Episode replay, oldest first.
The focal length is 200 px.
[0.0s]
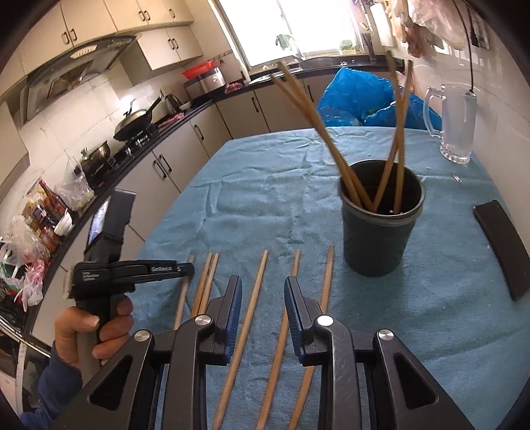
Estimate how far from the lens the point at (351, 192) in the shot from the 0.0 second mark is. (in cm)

16.5 cm

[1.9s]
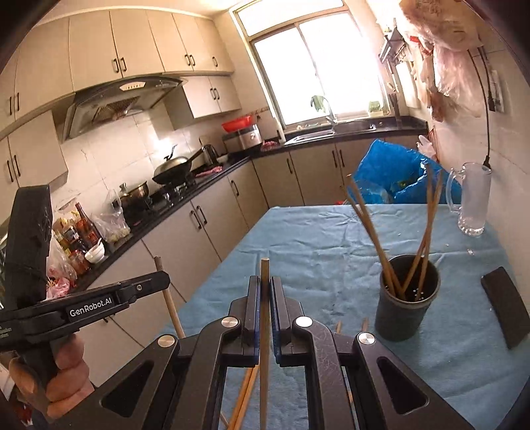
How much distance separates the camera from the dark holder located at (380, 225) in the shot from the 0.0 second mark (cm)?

13.5 cm

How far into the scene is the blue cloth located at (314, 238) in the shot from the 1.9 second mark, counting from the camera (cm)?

48.4 cm

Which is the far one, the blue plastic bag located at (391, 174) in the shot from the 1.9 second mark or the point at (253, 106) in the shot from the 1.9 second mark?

the point at (253, 106) in the shot from the 1.9 second mark

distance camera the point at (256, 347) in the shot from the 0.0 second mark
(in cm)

18.9 cm

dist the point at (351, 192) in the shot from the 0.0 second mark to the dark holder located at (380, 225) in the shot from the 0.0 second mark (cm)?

4.4 cm

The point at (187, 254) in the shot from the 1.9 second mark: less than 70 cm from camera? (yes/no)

no

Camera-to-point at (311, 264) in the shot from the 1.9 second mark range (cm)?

41.4 cm

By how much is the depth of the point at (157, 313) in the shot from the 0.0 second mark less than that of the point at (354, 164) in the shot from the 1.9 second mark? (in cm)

104.8 cm

